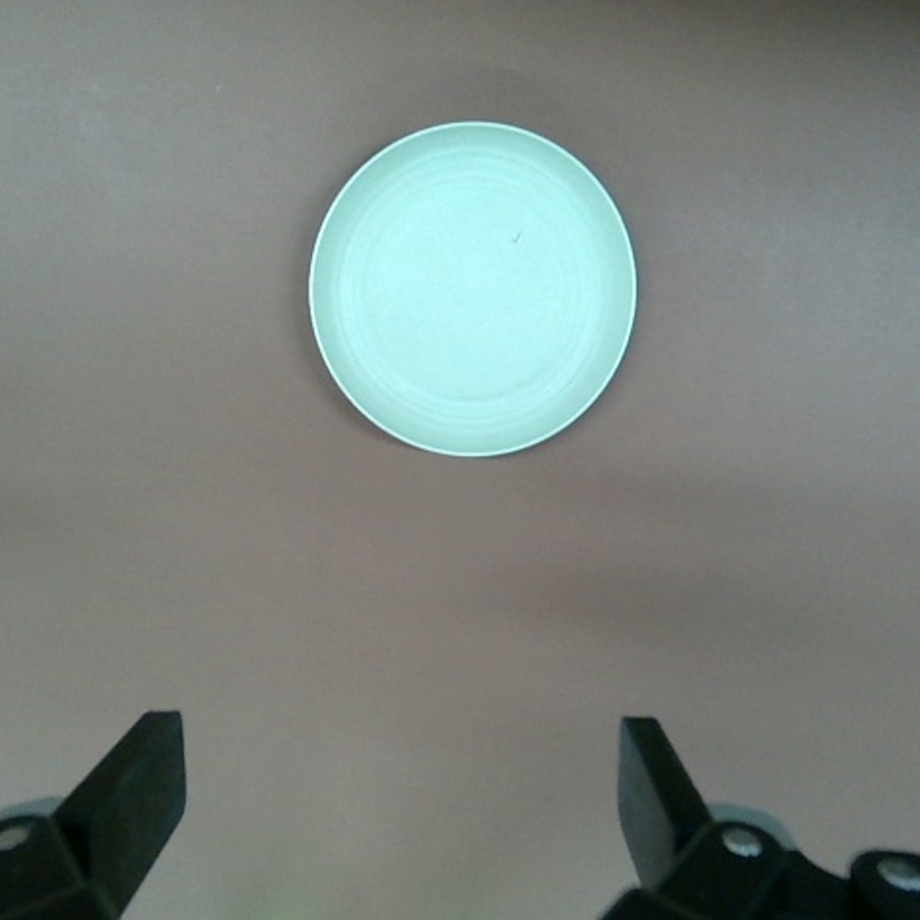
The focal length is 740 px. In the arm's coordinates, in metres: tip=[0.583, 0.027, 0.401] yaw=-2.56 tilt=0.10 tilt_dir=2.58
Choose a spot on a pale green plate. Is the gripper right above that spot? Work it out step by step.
Pale green plate: pixel (472, 292)
Where the gripper would land: (414, 437)
Error right in the picture ≈ 0.045 m
Error up in the picture ≈ 0.102 m
Picture right, in the arm's axes = (cos(yaw), sin(yaw)) = (cos(-2.56), sin(-2.56)) = (-0.836, -0.549)
Picture up, in the arm's axes = (-sin(yaw), cos(yaw)) = (0.549, -0.836)
Move = error right × picture right + error up × picture up = 0.045 × (-0.836, -0.549) + 0.102 × (0.549, -0.836) = (0.018, -0.110) m
Goal = tip + move = (0.583, 0.027) + (0.018, -0.110) = (0.601, -0.083) m
Length of the move = √(0.018² + (-0.110)²) = 0.111 m
Lined up (within 0.02 m)? 0.111 ≥ 0.02, so no
